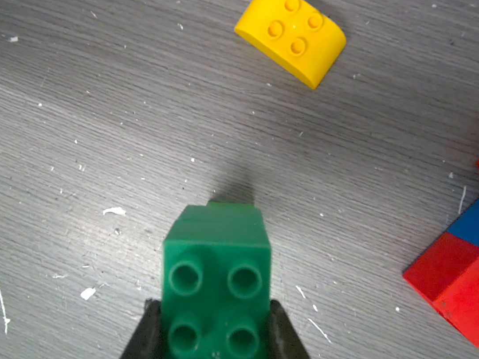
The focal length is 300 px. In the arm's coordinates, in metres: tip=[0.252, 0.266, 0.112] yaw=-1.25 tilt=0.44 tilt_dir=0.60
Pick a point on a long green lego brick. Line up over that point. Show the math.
Long green lego brick: pixel (216, 249)
Spot straight below the gripper: (221, 315)
Offset right in the picture: about 0.000 m
Offset up in the picture: about 0.024 m
Picture right, in the arm's axes = (cos(yaw), sin(yaw)) = (cos(-1.25), sin(-1.25)) = (0.315, -0.949)
Picture up, in the arm's axes = (-sin(yaw), cos(yaw)) = (0.949, 0.315)
Move = offset right * picture right + offset up * picture up = 0.000 * (0.315, -0.949) + 0.024 * (0.949, 0.315) = (0.023, 0.008) m
Target = tip + move = (0.252, 0.266) + (0.023, 0.008) = (0.275, 0.274) m
Length of the move = sqrt(0.023^2 + 0.008^2) = 0.024 m
Lined up before moving (within 0.02 m)? 0.024 >= 0.02, so no
